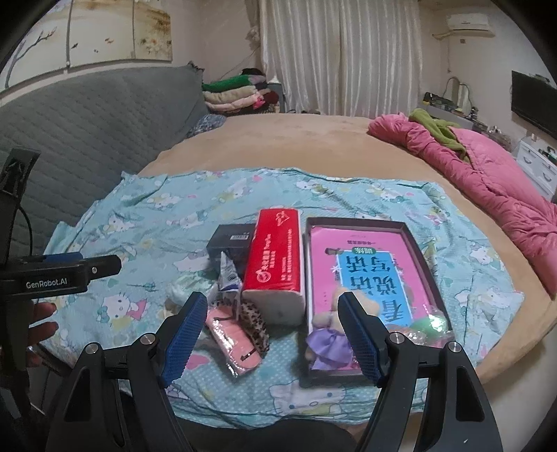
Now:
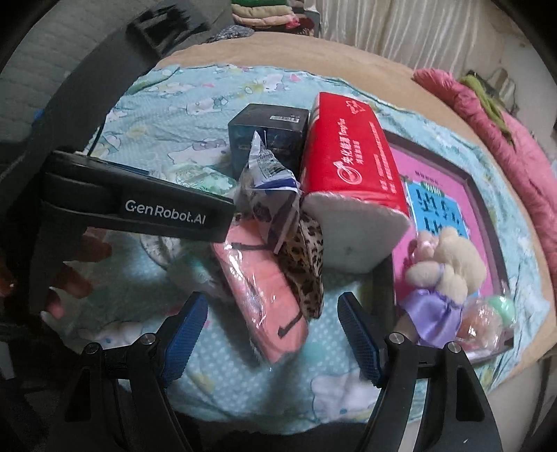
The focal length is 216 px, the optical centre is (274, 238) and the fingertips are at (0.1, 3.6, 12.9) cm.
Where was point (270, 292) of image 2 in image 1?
[235, 339]
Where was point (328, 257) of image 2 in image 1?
[269, 319]
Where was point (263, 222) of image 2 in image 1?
[228, 306]
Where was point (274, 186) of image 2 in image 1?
[228, 289]
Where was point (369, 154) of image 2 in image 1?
[280, 258]
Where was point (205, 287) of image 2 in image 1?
[204, 341]
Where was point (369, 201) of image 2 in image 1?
[272, 289]
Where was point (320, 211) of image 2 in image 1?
[251, 297]
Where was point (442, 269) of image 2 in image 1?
[332, 314]
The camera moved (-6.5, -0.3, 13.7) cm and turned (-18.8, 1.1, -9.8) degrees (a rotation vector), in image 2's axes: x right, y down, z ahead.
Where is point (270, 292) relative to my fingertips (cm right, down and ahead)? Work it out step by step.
In image 1: (235, 339)
Lens distortion: too large to triangulate
Estimated depth ≈ 13.2 cm
Right of the camera = (x - centre x) × depth / focal length = (270 - 274) × 13.2 / 216 = -0.2 cm
Down from the camera = (y - centre y) × depth / focal length = (292 - 238) × 13.2 / 216 = 3.3 cm
From the fingertips = (right, down, depth) - fingertips = (-0.2, 3.3, 13.2) - (0.1, 3.6, 12.9) = (-0.3, -0.3, 0.3) cm
Would closing now pinch that exact spot? yes
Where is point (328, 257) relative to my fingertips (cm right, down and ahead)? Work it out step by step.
In image 1: (269, 319)
Lens distortion: small
Corrected for the turn = (269, 319) rotated by (18.8, -1.1, 9.8) degrees = (258, 243)
Shift in x = 258 - 328 = -70 px
Pixels from centre = 258 - 274 = -16 px
Depth = (focal length × move right - pixels from centre × move ahead) / shift = (216 × (-6.5) - (-16) × 13.7) / (-70) = (-1404 - (-219.2)) / (-70) = -1184.8 / (-70) = 16.9 cm
Right of the camera = (x - centre x) × depth / focal length = (328 - 274) × 16.9 / 216 = 4.2 cm
Down from the camera = (y - centre y) × depth / focal length = (257 - 238) × 16.9 / 216 = 1.5 cm
From the fingertips = (right, down, depth) - fingertips = (4.2, 1.5, 16.9) - (0.1, 3.6, 12.9) = (4.1, -2.1, 4.0) cm
Would closing now pinch that exact spot? no
